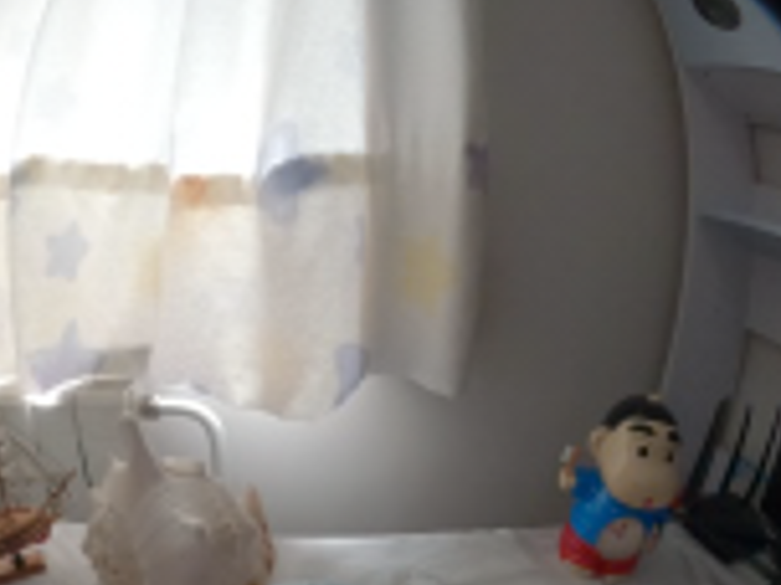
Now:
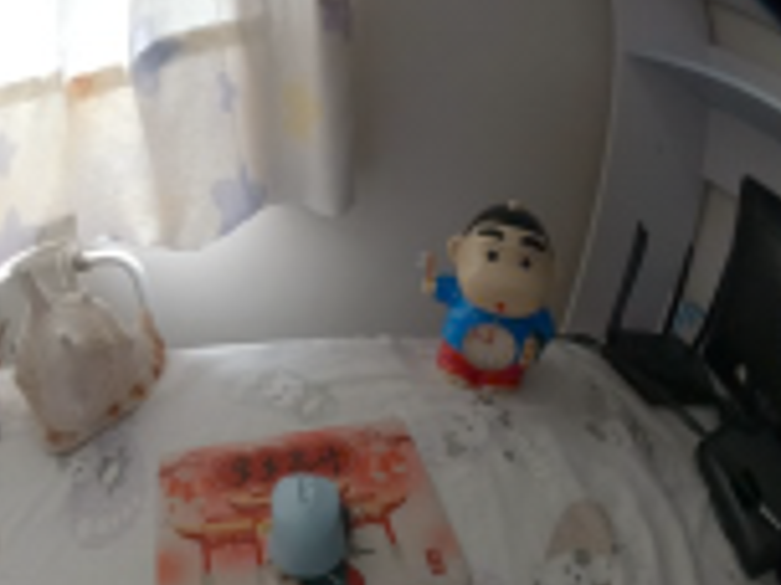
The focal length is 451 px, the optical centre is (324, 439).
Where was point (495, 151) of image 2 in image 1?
[590, 328]
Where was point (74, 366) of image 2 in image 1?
[201, 562]
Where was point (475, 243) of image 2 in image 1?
[622, 438]
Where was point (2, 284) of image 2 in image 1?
[47, 412]
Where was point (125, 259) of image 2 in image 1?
[205, 414]
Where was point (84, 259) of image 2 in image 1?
[155, 405]
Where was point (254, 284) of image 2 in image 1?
[344, 461]
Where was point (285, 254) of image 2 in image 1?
[383, 431]
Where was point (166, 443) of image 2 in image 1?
out of view
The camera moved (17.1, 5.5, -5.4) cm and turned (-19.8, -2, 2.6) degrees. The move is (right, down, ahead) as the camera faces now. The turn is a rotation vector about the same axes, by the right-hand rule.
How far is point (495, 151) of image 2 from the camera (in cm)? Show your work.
In image 1: (590, 328)
Lens distortion: too large to triangulate
Depth ~ 56.6 cm
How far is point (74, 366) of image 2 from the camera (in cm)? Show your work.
In image 1: (201, 562)
Lens distortion: too large to triangulate
Depth ~ 40.7 cm
